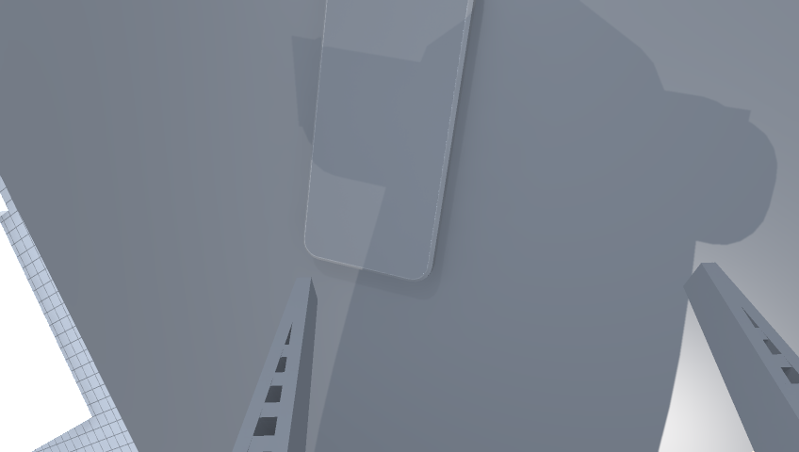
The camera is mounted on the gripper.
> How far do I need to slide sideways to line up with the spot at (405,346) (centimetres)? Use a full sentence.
The side-to-side move that centers the gripper on the spot at (405,346) is 2.5 cm to the left.
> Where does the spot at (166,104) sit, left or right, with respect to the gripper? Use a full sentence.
In this image, the spot at (166,104) sits on the gripper's left.
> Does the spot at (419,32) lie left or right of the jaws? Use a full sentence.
For alignment with the spot at (419,32), the direction of travel is left.
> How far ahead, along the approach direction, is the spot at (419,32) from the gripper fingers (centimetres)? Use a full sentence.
The forward offset of the spot at (419,32) from the gripper's fingertips along the approach axis is 12.5 cm.
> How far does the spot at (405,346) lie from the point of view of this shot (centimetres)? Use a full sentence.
From the lens, the spot at (405,346) is about 24.5 cm away.
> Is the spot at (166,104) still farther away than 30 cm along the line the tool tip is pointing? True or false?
False.
